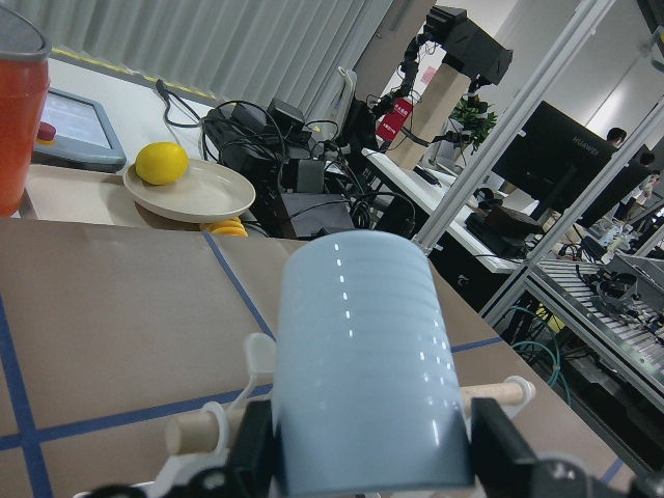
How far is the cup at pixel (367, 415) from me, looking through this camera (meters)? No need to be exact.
0.13
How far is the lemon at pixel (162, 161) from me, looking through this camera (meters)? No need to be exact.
0.74
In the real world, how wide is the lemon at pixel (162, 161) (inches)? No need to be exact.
3
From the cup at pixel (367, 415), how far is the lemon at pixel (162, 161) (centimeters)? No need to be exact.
69
